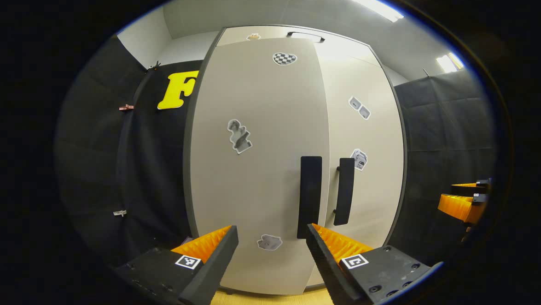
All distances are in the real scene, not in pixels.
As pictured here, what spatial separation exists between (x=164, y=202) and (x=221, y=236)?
0.818 metres

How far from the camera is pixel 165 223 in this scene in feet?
2.076

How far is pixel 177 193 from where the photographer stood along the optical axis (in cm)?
67.8

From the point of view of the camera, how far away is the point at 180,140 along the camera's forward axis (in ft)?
2.309

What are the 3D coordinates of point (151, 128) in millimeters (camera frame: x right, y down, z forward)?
(-709, -174, 660)

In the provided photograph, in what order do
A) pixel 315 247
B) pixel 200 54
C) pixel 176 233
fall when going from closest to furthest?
pixel 315 247 < pixel 176 233 < pixel 200 54

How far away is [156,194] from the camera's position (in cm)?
63.9

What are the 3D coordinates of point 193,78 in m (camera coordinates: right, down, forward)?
(-0.491, -0.537, 0.736)

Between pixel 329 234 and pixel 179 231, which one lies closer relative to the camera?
pixel 329 234

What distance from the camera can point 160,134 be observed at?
0.675m

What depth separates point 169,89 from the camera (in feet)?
2.290

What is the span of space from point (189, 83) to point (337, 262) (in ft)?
3.399

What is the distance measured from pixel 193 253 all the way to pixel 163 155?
81.4 cm

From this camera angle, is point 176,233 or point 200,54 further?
point 200,54

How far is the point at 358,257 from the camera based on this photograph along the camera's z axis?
58 mm

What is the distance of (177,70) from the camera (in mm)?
715

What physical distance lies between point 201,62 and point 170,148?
0.681 meters
